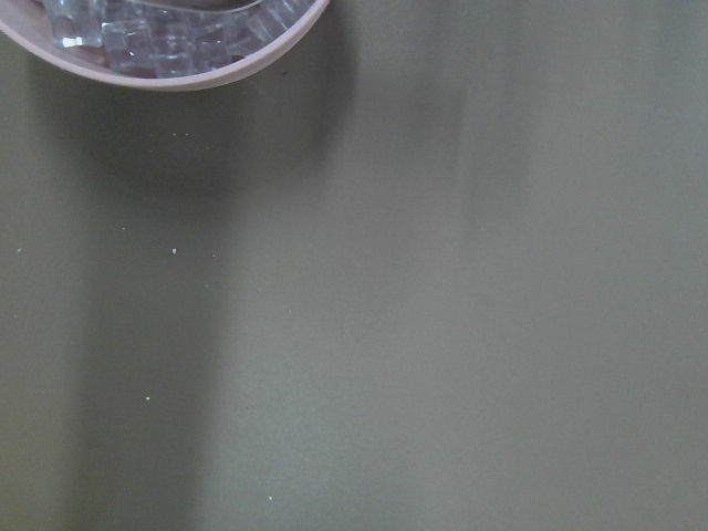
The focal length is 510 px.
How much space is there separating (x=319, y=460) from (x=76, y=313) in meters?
0.185

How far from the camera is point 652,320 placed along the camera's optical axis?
0.345 metres

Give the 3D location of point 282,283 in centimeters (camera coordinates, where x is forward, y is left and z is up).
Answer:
(33.4, 4.8, -1.3)

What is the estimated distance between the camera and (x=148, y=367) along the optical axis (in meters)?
0.334

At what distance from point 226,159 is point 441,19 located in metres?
0.165

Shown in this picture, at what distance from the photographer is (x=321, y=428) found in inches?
13.43

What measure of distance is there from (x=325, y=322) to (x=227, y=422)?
0.305 ft

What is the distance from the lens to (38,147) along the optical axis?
1.057ft

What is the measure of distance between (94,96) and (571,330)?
344 mm

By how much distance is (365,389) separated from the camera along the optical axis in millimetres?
341

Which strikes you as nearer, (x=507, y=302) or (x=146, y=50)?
(x=146, y=50)

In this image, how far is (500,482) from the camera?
0.348 meters

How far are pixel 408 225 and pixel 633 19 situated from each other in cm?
19.8

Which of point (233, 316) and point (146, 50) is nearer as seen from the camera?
point (146, 50)

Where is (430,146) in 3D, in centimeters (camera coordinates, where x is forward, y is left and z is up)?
(33.2, -4.9, 7.6)

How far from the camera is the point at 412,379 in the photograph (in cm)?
34.1

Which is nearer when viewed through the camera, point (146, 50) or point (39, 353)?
point (146, 50)

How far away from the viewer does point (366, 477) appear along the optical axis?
13.56 inches

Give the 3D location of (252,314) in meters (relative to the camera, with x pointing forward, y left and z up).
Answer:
(0.335, 0.067, -0.033)

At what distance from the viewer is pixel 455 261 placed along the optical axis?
337 mm

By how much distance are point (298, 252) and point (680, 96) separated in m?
0.272
